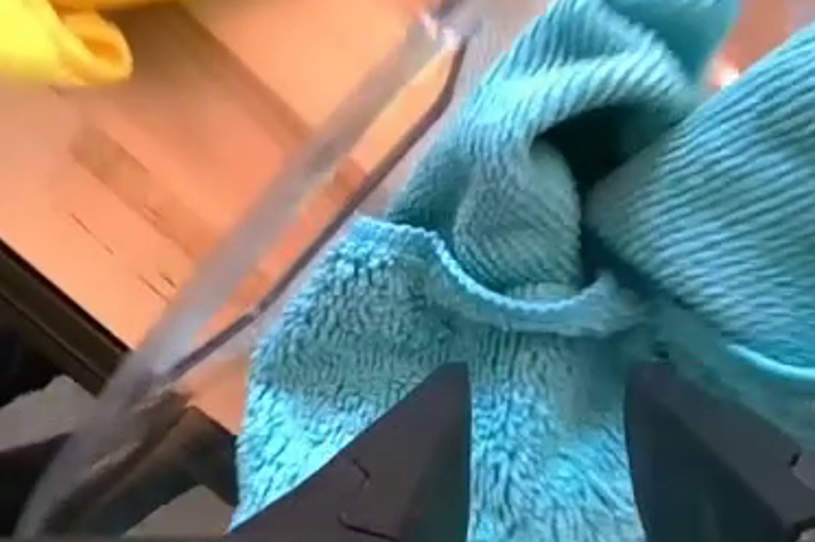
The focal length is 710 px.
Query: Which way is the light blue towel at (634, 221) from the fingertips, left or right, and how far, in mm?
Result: right by 13
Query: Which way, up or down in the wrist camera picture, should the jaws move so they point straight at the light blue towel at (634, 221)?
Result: up
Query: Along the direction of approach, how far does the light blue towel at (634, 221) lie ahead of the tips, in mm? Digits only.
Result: 17
